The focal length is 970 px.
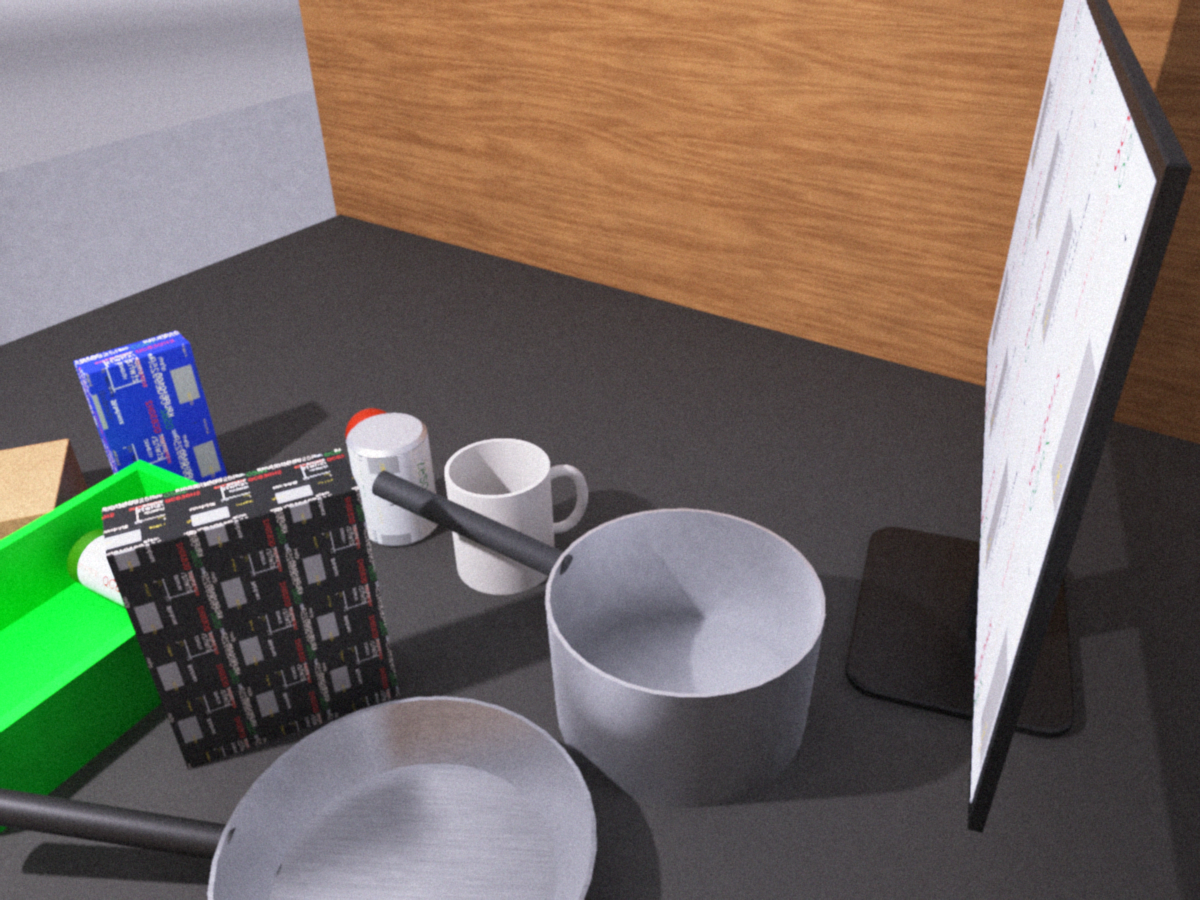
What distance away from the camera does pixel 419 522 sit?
3.026 ft

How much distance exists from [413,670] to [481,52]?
0.944m

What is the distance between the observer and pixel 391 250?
5.162 ft

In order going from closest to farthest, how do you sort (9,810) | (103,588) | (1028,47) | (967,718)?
1. (9,810)
2. (967,718)
3. (103,588)
4. (1028,47)

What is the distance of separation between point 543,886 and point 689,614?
275 millimetres

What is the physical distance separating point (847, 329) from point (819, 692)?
23.68 inches

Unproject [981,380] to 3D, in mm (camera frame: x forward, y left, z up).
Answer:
(1163, -458, 83)

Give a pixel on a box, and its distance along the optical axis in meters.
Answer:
(153, 408), 0.931 meters

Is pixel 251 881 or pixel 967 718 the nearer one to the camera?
pixel 251 881

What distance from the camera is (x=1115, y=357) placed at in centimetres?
37.2

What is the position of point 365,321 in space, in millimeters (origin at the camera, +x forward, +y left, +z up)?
(1352, 327, 179)

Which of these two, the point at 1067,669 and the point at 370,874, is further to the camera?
the point at 1067,669

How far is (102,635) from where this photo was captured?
0.833 meters

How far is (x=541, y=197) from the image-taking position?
1433 mm

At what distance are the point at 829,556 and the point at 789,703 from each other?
0.273 metres

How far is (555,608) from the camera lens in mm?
728

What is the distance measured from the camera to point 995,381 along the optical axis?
0.833 m

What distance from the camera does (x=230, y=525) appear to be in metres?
0.632
